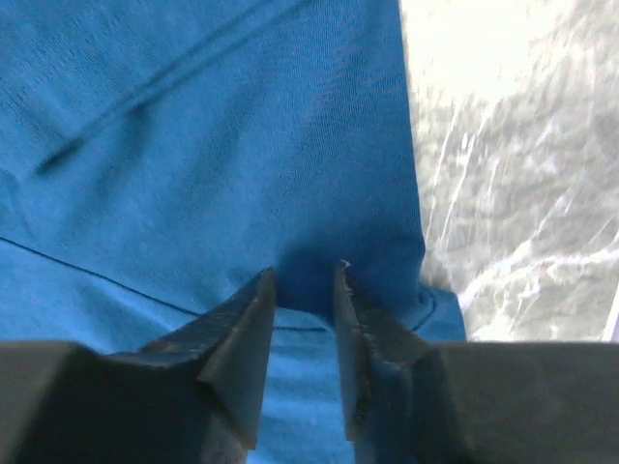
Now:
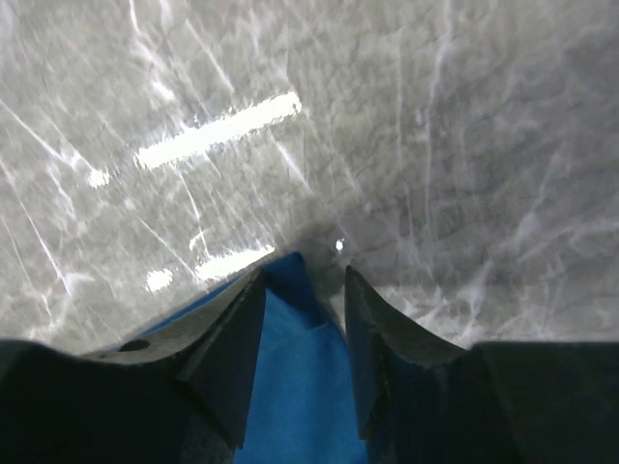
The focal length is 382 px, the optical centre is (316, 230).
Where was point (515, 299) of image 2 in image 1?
[494, 310]
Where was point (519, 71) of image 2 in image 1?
[557, 123]
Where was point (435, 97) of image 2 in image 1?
[484, 127]
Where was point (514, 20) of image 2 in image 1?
[566, 80]
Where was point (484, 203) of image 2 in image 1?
[494, 227]
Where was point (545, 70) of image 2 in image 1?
[575, 127]
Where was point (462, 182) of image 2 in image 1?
[483, 205]
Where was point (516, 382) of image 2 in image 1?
on the gripper
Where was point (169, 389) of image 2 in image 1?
on the gripper
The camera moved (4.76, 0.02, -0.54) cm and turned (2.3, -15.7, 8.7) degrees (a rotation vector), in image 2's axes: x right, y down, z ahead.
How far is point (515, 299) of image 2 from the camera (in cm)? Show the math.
Same point in image 1: (494, 310)
Lens distortion: small
With the camera's turn undone = (494, 310) rotated by (-2.3, 15.7, -8.7) degrees = (661, 301)
Disparity in x = 661 - 515 = 146 px
Pixels from centre = 661 - 316 = 345 px
Depth = (focal length * move right - pixels from centre * move ahead) / disparity = (382 * 4.76 - 345 * (-0.54)) / 146 = (1818.32 - (-186.3)) / 146 = 2004.62 / 146 = 13.7 cm
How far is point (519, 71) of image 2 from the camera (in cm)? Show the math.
Same point in image 1: (557, 123)
Lens distortion: small
With the camera's turn undone = (557, 123) rotated by (-2.3, 15.7, -8.7) degrees = (708, 62)
Disparity in x = 708 - 519 = 189 px
Pixels from centre = 708 - 316 = 392 px
Depth = (focal length * move right - pixels from centre * move ahead) / disparity = (382 * 4.76 - 392 * (-0.54)) / 189 = (1818.32 - (-211.68)) / 189 = 2030 / 189 = 10.7 cm
